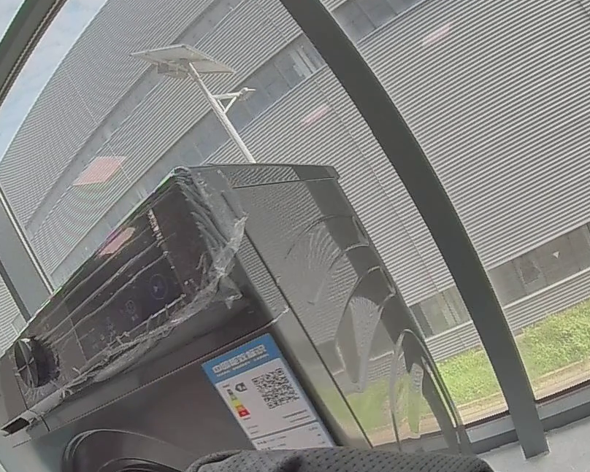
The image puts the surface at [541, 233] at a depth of 865 millimetres.
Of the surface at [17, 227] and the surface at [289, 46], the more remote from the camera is the surface at [17, 227].
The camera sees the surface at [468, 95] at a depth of 876 millimetres.
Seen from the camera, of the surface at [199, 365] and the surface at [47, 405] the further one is the surface at [47, 405].
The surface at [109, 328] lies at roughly 286 millimetres from the camera.
